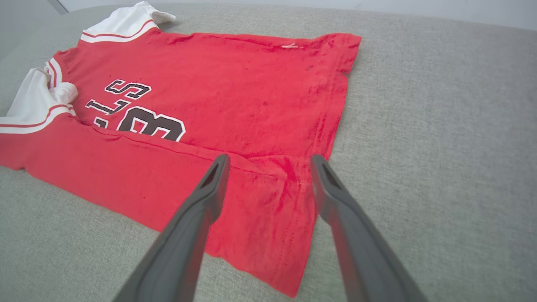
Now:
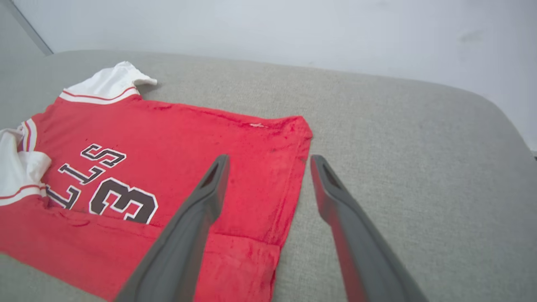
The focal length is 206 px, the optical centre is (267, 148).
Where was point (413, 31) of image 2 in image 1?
out of view
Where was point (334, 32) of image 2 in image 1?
out of view
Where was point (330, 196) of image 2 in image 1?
on the gripper
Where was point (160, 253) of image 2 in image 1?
on the gripper
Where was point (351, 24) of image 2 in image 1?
out of view
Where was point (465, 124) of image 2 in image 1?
out of view
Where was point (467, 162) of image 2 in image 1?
out of view
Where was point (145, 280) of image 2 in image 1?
on the gripper
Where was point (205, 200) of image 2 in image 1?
on the gripper
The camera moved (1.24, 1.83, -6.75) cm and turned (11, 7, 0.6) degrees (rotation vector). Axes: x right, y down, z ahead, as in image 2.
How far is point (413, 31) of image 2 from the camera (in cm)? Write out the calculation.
In image 1: out of view, so can't triangulate
Depth ~ 46.0 cm
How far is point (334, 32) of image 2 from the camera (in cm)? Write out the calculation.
In image 1: out of view, so can't triangulate
Depth ~ 51.0 cm
